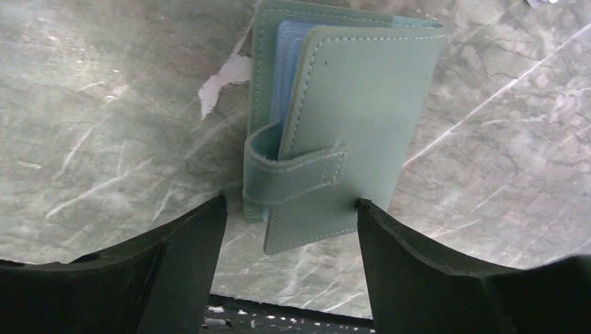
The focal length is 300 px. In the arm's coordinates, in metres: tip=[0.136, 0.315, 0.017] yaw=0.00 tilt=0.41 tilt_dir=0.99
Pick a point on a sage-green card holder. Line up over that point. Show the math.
Sage-green card holder: pixel (325, 151)
Spot straight below the gripper: (289, 203)
Offset right in the picture ≈ 0.011 m
Offset up in the picture ≈ 0.038 m
Picture right, in the arm's axes = (cos(yaw), sin(yaw)) = (cos(0.00), sin(0.00)) = (1.000, 0.000)
Picture up, in the arm's axes = (-sin(yaw), cos(yaw)) = (0.000, 1.000)
Move = offset right × picture right + offset up × picture up = 0.011 × (1.000, 0.000) + 0.038 × (0.000, 1.000) = (0.011, 0.038) m
Goal = tip + move = (0.136, 0.315) + (0.011, 0.038) = (0.147, 0.353) m
Length of the move = √(0.011² + 0.038²) = 0.040 m
Lined up before the move (within 0.02 m)? 0.040 ≥ 0.02, so no
